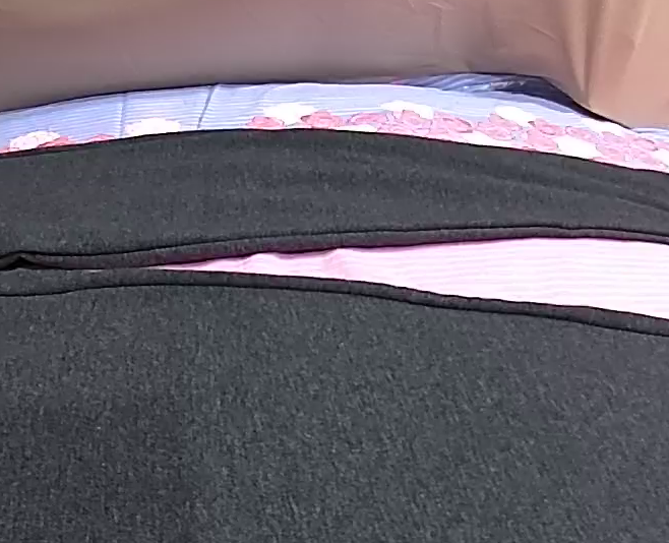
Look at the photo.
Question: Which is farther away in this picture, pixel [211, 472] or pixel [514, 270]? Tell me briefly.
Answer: It would be pixel [514, 270].

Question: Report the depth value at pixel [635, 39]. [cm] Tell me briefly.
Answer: 50.8 cm, roughly.

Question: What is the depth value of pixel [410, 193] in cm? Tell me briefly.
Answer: Pixel [410, 193] sits about 33.1 cm away.

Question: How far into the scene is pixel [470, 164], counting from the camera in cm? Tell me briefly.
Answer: 37.7 cm from the camera.

